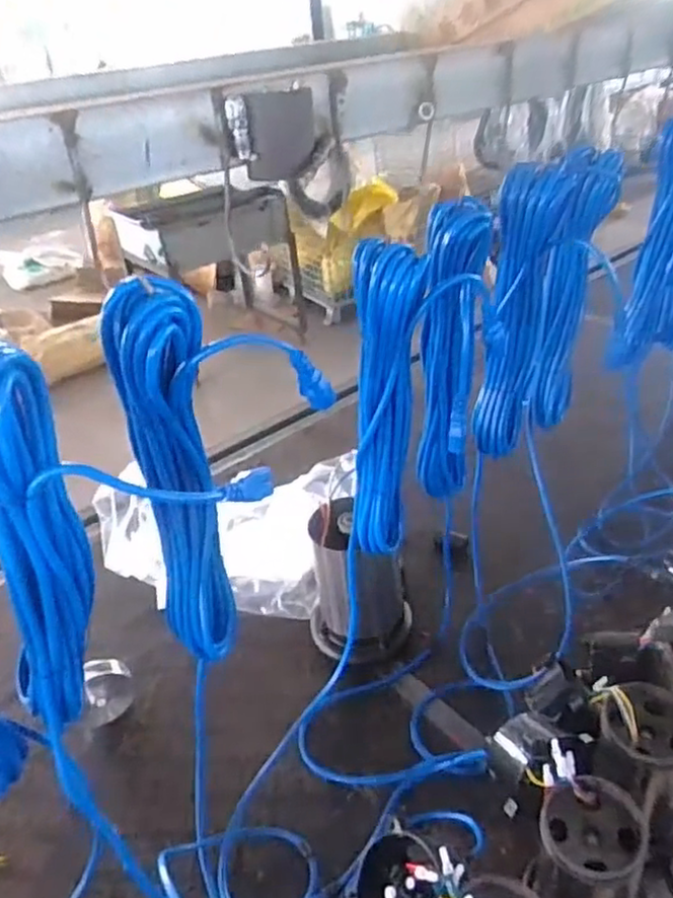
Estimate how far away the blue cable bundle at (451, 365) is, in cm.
71.6
